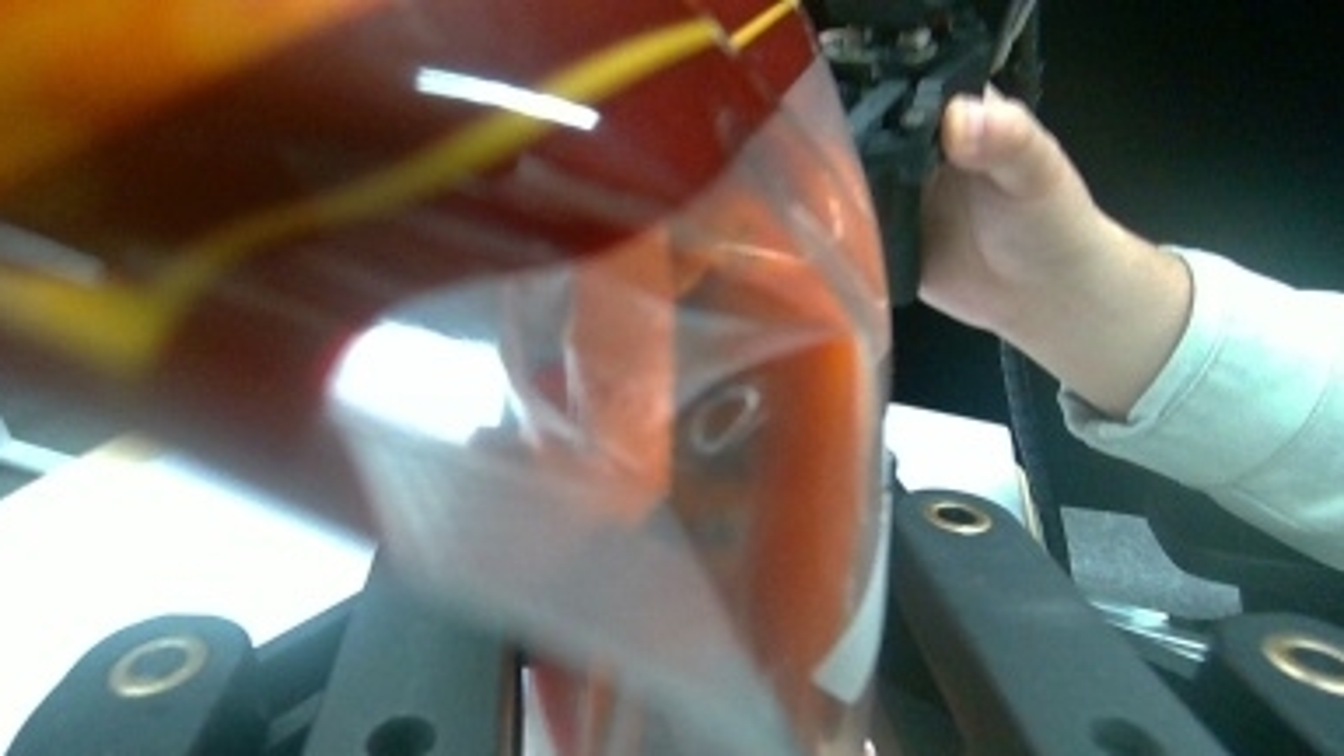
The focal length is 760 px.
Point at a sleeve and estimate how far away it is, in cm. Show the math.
Position in the image: (1237, 425)
Edges: (1205, 487), (1305, 290)
Size in pixels = sqrt((1305 - 1205)^2 + (487 - 290)^2) = 221 px
Real size ≈ 9.4 cm
Distance = focal length * real size / size in pixels = 760 * 9.4 / 221 = 32.3 cm
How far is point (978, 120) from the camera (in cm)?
25.5
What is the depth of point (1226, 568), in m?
0.43
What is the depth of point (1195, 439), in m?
0.34
